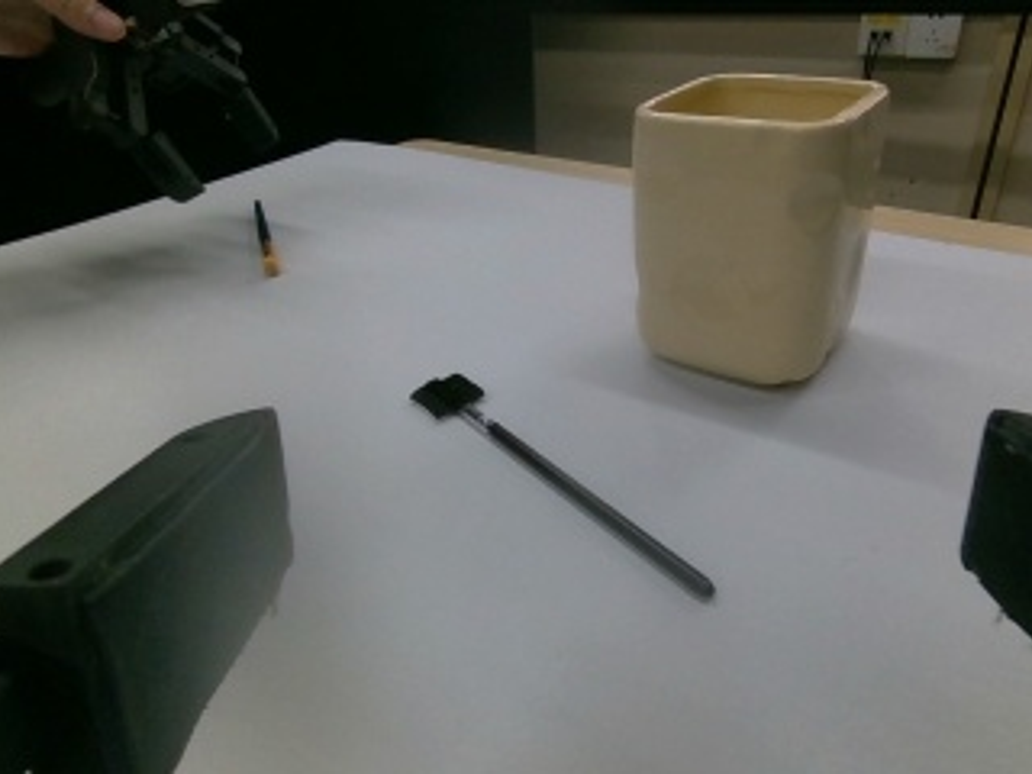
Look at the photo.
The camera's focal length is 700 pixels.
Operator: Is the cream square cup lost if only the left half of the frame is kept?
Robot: Yes
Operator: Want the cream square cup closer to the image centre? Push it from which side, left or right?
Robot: Right
